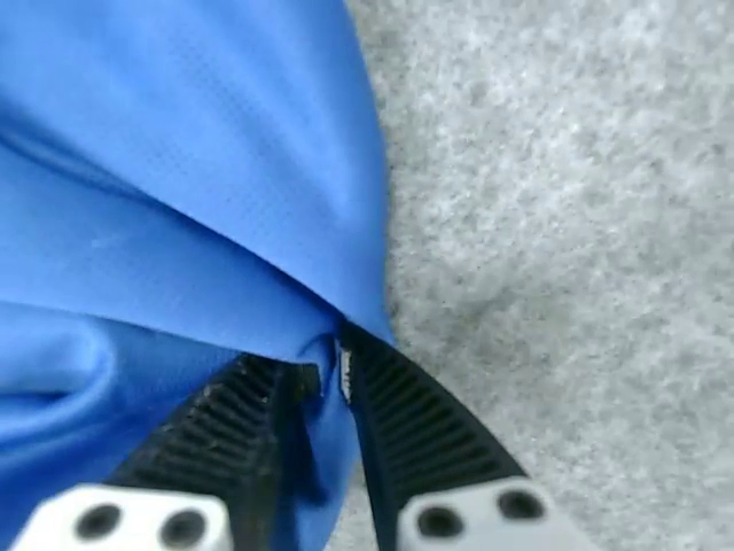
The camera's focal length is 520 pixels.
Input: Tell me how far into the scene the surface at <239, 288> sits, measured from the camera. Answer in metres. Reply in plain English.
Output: The estimated depth of the surface at <239, 288> from the camera is 0.111m.
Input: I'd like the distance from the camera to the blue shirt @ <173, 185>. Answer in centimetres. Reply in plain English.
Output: Along the camera's viewing axis, the blue shirt @ <173, 185> is 10.4cm out.
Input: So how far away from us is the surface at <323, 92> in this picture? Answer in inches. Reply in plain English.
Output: Measured from the camera, the surface at <323, 92> is 3.8in away.
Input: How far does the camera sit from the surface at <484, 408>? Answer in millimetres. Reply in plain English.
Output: Looking through the camera, the surface at <484, 408> is about 135mm away.
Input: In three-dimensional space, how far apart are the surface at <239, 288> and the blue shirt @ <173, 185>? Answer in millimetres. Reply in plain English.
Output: distance from the surface at <239, 288> to the blue shirt @ <173, 185> is roughly 25mm
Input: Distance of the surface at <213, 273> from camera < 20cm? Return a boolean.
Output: true
